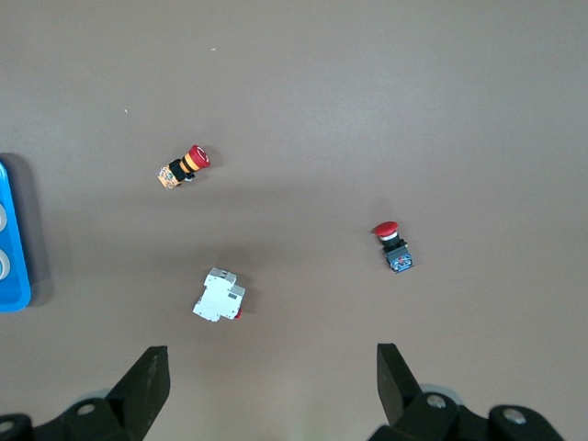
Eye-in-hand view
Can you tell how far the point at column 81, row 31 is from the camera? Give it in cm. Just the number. 53.2
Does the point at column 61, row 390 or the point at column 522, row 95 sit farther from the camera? point at column 61, row 390
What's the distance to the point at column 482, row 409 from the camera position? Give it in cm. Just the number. 65.1
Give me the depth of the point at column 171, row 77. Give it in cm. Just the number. 54.3
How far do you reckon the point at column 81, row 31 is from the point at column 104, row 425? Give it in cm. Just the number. 61.8
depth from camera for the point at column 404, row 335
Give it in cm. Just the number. 62.4
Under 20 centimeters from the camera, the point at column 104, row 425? Yes.
